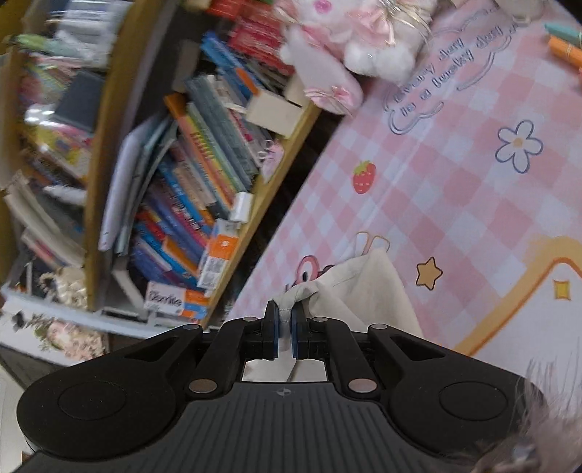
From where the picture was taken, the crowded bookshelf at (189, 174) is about 0.464 m away.
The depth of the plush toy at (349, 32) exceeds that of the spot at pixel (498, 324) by 0.085 m.
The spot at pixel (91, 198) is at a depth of 0.353 m.
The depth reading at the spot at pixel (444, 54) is 0.193 m.
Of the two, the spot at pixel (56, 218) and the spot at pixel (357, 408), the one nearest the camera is the spot at pixel (357, 408).
